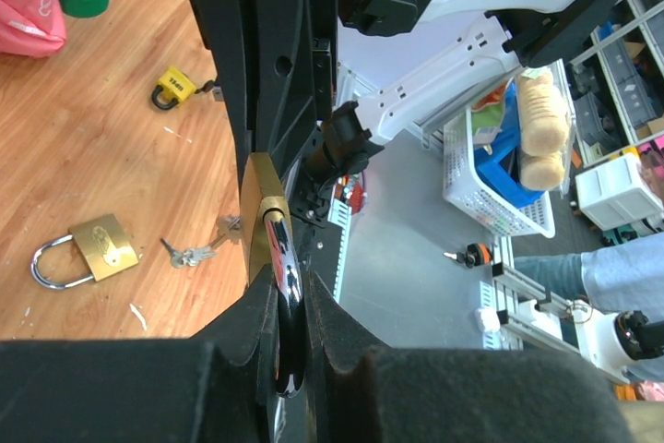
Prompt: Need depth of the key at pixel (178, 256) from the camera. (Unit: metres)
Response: 0.497

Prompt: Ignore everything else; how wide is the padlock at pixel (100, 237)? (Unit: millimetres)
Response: 59

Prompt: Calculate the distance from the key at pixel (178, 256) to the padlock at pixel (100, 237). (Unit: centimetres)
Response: 9.3

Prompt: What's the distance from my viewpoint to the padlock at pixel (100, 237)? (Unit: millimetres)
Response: 445

